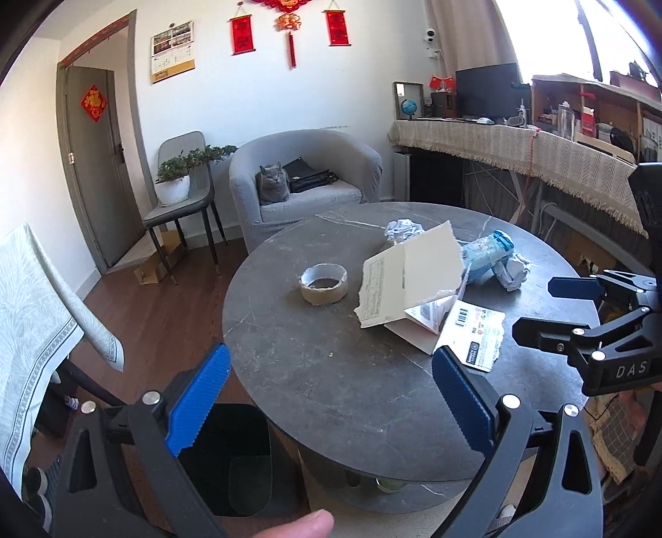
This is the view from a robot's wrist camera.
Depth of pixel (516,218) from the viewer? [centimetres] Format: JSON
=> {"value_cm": 101.7}
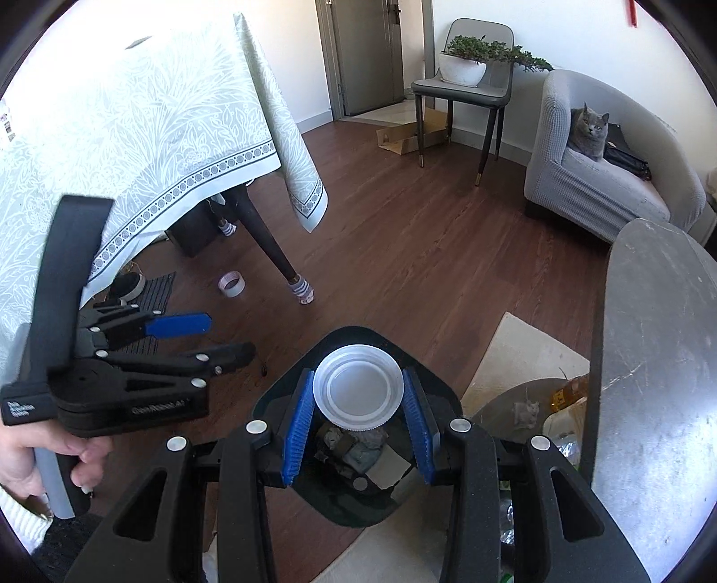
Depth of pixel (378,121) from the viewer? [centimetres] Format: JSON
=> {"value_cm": 171.2}
